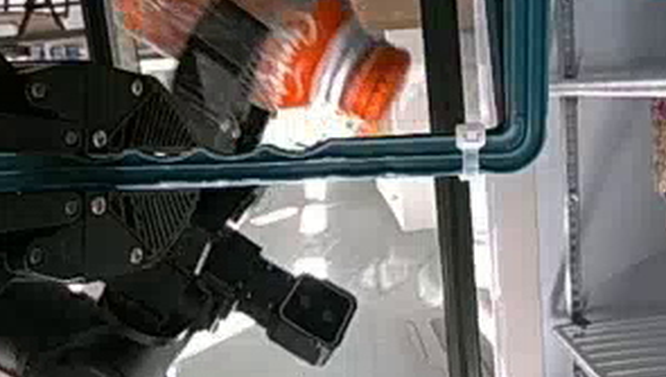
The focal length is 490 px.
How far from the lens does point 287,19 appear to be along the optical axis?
0.583 ft

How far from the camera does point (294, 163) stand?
141 mm

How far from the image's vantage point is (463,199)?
3.846ft

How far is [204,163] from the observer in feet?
0.445

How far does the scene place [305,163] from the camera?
142 millimetres

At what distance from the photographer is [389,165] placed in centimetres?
14.4
